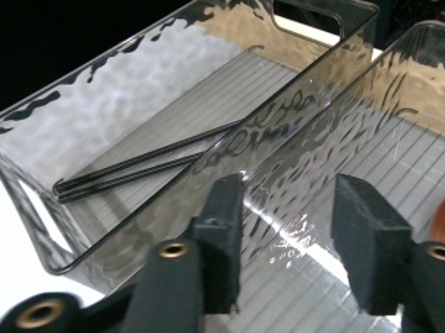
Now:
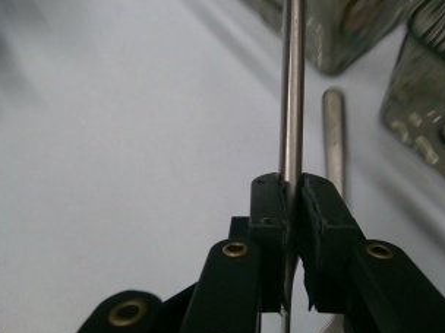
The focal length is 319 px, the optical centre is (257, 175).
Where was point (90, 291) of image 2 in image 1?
out of view
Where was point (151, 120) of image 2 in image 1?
out of view
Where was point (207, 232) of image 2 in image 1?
out of view
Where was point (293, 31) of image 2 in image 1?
moved
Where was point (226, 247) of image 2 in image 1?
on the gripper
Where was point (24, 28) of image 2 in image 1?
out of view
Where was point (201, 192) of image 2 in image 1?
out of view
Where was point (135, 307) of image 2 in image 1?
on the gripper
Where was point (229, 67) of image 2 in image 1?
out of view
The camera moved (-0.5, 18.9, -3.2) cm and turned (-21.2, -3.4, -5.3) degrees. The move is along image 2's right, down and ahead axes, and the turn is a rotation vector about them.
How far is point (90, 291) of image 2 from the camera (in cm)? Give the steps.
Same point in image 1: out of view, so can't triangulate
Estimated depth ≈ 19.3 cm
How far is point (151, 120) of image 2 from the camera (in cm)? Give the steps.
Same point in image 1: out of view, so can't triangulate
Estimated depth ≈ 21.7 cm
